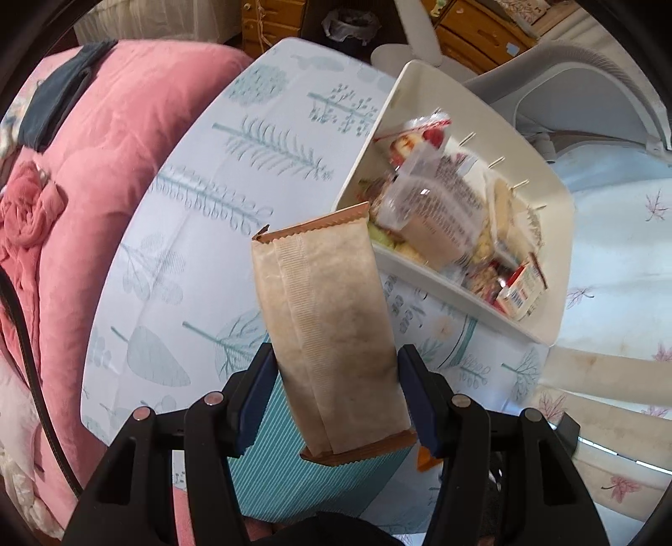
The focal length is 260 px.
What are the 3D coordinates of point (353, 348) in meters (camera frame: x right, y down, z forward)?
(0.008, 0.027, 0.108)

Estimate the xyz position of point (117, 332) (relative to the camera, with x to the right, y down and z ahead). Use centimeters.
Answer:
(-25.5, 5.7, 22.1)

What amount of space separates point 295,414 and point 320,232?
0.085 meters

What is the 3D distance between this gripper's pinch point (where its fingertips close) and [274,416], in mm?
181

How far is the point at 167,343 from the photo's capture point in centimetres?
23.6

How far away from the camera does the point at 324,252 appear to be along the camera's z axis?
0.113 m

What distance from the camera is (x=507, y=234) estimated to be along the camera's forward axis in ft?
0.863

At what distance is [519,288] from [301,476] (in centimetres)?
35.2

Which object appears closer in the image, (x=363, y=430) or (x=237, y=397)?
(x=237, y=397)

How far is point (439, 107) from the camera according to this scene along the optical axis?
0.881ft

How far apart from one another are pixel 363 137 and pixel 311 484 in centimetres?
44.8

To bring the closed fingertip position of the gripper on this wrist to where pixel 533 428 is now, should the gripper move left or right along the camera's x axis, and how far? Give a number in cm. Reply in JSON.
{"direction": "right", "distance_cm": 6.3}

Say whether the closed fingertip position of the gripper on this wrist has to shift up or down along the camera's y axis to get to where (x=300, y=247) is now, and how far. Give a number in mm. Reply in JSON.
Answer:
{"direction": "up", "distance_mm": 51}

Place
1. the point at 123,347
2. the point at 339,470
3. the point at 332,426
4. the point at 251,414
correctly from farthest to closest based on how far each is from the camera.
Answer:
the point at 339,470 > the point at 123,347 > the point at 332,426 > the point at 251,414

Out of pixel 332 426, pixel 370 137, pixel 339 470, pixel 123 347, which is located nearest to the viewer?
pixel 332 426

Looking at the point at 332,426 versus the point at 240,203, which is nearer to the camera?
the point at 332,426

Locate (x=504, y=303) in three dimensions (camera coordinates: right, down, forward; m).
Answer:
(0.196, 0.021, 0.252)

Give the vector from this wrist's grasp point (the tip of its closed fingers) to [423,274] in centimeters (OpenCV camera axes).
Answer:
(7.4, -4.3, 7.6)

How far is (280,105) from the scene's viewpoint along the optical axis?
10.51 inches

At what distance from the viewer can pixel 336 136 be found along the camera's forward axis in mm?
280

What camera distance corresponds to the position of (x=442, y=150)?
9.94 inches

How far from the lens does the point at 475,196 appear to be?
0.732ft

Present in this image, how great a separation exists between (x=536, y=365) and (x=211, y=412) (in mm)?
501

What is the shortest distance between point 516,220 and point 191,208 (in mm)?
404

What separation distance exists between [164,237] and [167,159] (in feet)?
0.330

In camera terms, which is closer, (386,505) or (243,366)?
(243,366)

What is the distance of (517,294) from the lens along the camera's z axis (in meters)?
0.250
